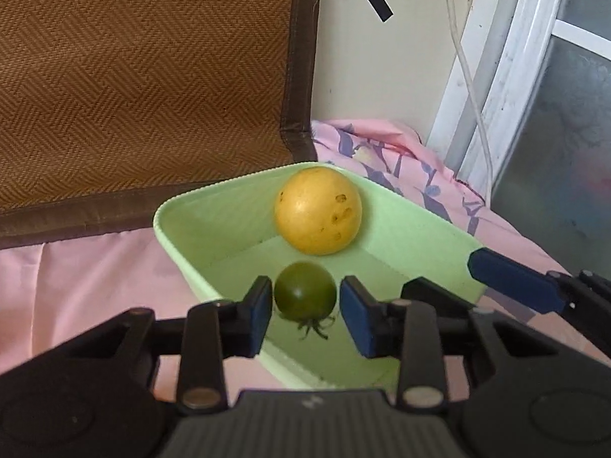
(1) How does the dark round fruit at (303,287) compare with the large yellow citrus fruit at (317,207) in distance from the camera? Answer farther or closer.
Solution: Closer.
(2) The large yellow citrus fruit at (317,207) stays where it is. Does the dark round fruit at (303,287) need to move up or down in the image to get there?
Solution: Up.
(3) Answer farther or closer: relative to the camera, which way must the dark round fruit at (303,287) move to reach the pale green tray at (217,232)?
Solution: Farther.
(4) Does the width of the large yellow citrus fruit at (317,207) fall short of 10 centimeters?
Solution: Yes.
